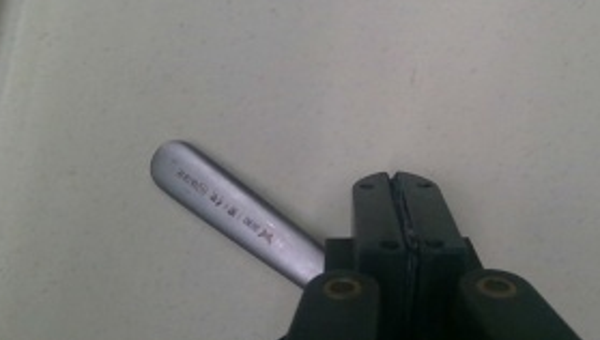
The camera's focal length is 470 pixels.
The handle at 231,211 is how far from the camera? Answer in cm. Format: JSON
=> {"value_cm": 11.9}
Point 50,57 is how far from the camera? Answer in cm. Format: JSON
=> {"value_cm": 13.8}
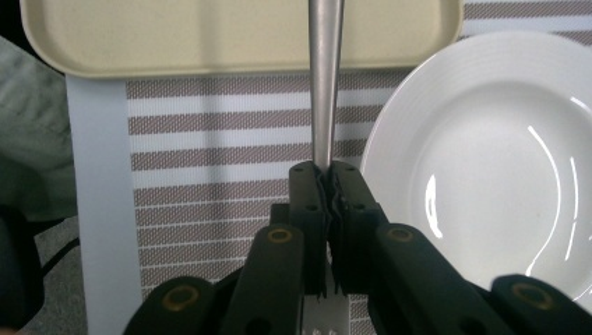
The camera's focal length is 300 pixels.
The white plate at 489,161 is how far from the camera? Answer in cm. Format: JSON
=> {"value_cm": 21.1}
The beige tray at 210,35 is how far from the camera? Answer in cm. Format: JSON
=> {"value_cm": 19.2}
